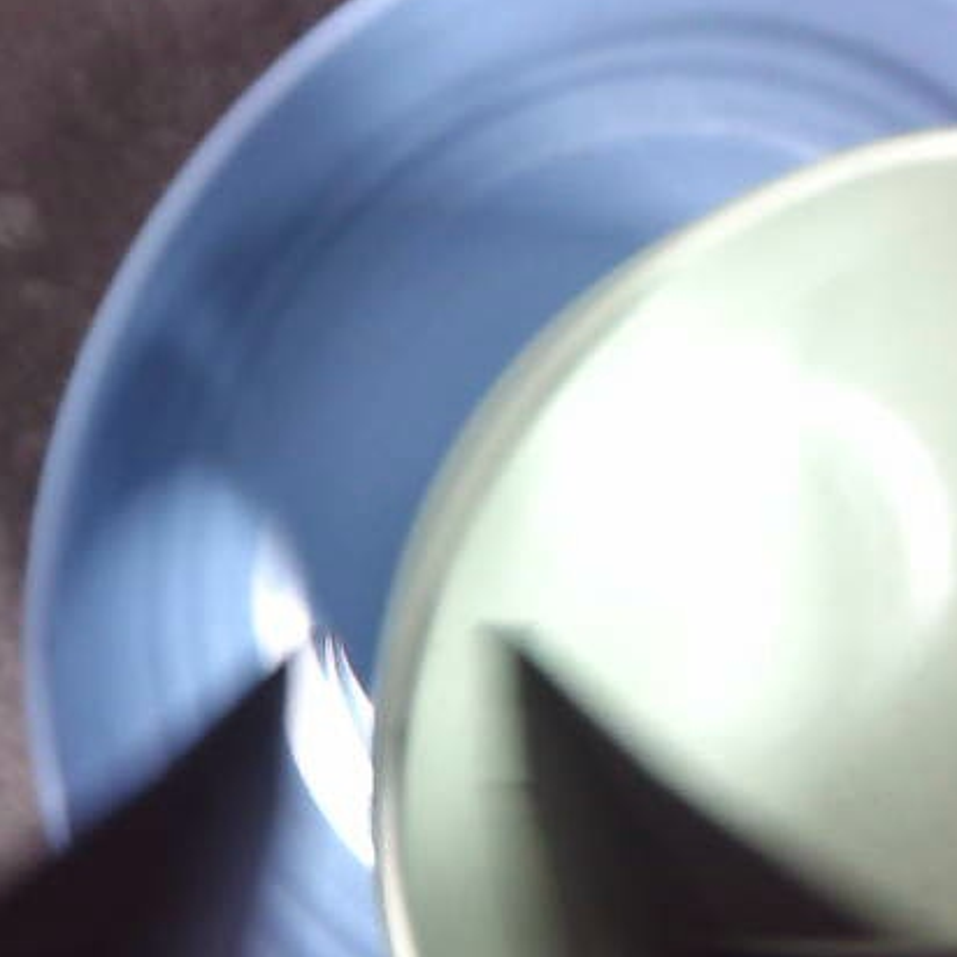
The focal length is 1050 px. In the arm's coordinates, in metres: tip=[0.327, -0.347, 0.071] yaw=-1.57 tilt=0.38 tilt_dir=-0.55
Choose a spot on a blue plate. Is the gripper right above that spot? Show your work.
Blue plate: pixel (635, 47)
Spot straight below the gripper: (416, 656)
Error right in the image ≈ 0.043 m
Error up in the image ≈ 0.083 m
Image right, in the arm's axes = (cos(yaw), sin(yaw)) = (cos(-1.57), sin(-1.57)) = (0.001, -1.000)
Image up, in the arm's axes = (-sin(yaw), cos(yaw)) = (1.000, 0.001)
Move = error right × image right + error up × image up = 0.043 × (0.001, -1.000) + 0.083 × (1.000, 0.001) = (0.083, -0.043) m
Goal = tip + move = (0.327, -0.347) + (0.083, -0.043) = (0.410, -0.390) m
Distance to move = √(0.083² + (-0.043)²) = 0.093 m
Lined up (within 0.02 m)? 0.093 ≥ 0.02, so no
